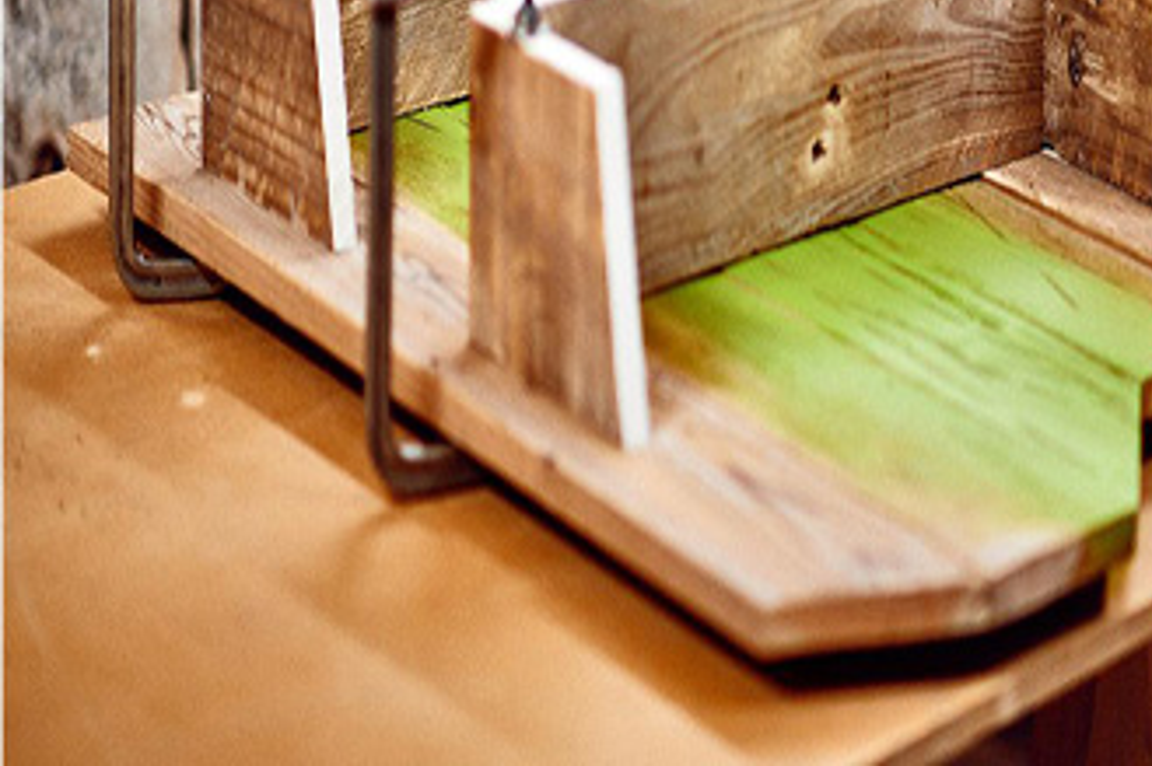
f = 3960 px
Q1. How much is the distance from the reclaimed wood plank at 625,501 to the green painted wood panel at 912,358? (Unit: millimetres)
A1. Straight line: 190 mm.

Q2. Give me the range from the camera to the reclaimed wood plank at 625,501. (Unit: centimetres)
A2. 175.4 cm from the camera.

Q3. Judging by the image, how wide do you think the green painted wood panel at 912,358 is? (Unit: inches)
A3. It's about 6.1 in across.

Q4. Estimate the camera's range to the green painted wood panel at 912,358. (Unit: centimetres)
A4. Approximately 188.2 cm.

